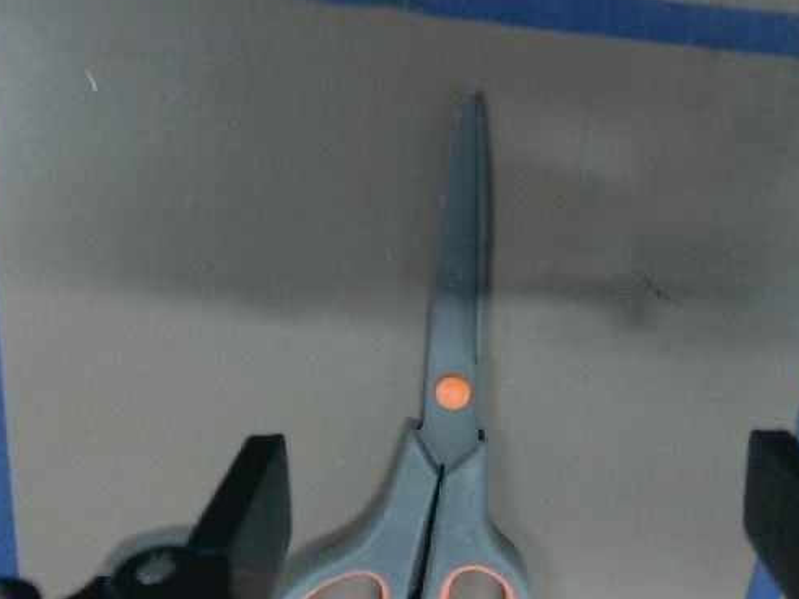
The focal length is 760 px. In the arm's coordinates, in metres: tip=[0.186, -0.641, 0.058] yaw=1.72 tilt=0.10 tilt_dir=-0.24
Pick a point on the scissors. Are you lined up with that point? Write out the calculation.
Scissors: at (428, 533)
Where the gripper would land: (515, 342)
Gap right in the picture ≈ -0.026 m
Gap up in the picture ≈ -0.058 m
Picture right, in the arm's axes = (cos(yaw), sin(yaw)) = (cos(1.72), sin(1.72)) = (-0.149, 0.989)
Picture up, in the arm's axes = (-sin(yaw), cos(yaw)) = (-0.989, -0.149)
Move = gap right × picture right + gap up × picture up = -0.026 × (-0.149, 0.989) + (-0.058) × (-0.989, -0.149) = (0.061, -0.017) m
Goal = tip + move = (0.186, -0.641) + (0.061, -0.017) = (0.247, -0.658) m
Length of the move = √(0.061² + (-0.017)²) = 0.063 m
Lined up (within 0.02 m)? 0.063 ≥ 0.02, so no
